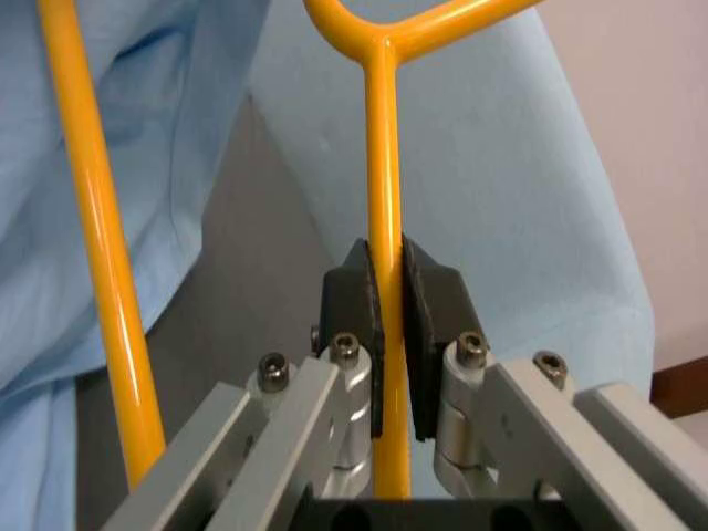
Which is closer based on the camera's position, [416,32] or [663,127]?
[416,32]

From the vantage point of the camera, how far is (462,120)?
1.545 feet

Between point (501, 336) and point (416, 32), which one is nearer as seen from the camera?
point (416, 32)

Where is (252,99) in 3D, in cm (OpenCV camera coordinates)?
(-15.3, -19.7, 55.7)

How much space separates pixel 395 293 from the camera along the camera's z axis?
12.4 centimetres

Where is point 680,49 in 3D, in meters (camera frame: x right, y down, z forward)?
(0.441, -0.219, 0.476)

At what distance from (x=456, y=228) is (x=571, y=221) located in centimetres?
14.1

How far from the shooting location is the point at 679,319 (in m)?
0.562

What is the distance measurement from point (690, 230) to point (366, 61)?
0.635 m

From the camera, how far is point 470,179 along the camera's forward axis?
1.585 ft

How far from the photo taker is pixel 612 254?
44.5 centimetres

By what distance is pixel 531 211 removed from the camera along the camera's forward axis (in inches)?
18.13

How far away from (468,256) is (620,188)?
272mm

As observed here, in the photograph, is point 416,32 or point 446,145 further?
point 446,145

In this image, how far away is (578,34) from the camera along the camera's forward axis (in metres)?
0.529

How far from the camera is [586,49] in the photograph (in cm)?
52.9

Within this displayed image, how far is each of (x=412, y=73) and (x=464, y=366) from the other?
1.502 feet

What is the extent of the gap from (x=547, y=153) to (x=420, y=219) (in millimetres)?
171

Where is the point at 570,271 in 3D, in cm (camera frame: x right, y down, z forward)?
(27.9, 0.3, 45.5)

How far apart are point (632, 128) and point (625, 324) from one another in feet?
0.799

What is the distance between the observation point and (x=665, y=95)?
1.632ft
